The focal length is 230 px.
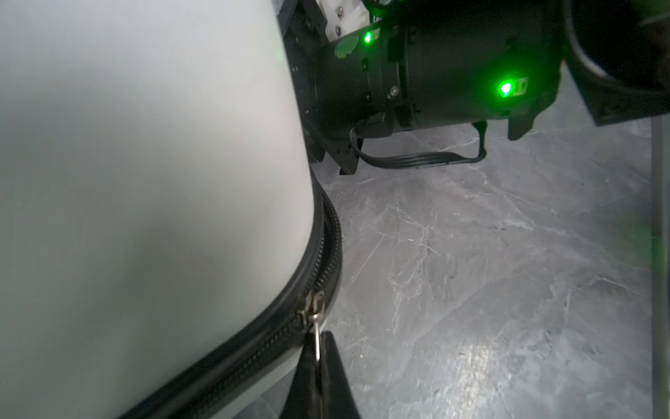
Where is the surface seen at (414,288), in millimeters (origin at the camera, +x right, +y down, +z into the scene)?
(78, 62, 204)

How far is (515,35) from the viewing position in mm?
91

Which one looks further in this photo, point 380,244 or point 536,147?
point 536,147

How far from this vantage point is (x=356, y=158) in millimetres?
188

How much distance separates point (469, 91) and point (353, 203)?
0.15 metres

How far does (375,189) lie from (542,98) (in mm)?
165

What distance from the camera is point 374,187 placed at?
260mm

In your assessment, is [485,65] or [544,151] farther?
[544,151]

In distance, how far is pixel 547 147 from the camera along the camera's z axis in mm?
275

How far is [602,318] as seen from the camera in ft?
0.61

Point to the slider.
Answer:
(313, 306)

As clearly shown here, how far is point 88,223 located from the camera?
49 millimetres

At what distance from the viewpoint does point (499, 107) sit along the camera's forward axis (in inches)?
4.14

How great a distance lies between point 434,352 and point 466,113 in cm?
16.1

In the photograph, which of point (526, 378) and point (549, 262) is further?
point (549, 262)

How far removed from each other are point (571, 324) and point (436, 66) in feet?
0.71

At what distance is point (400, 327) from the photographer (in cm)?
18.9

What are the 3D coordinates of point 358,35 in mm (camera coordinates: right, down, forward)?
(18, -88, 124)
